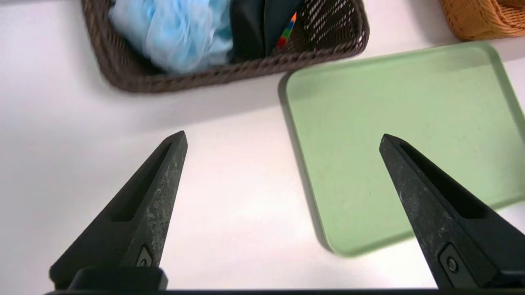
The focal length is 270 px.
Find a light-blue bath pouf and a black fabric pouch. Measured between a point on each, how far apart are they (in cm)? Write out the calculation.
Light-blue bath pouf: pixel (180, 32), depth ≈ 27.0 cm
Black fabric pouch: pixel (258, 24), depth ≈ 27.8 cm
Offset across the image ≈ 8.1 cm
Depth offset = 27.8 - 27.0 = 0.8 cm
Total distance = sqrt(offset across the image^2 + depth offset^2) = sqrt(8.1^2 + 0.8^2) = 8.1 cm
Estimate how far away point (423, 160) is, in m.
0.10
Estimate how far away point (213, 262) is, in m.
0.33
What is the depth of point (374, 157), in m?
0.38
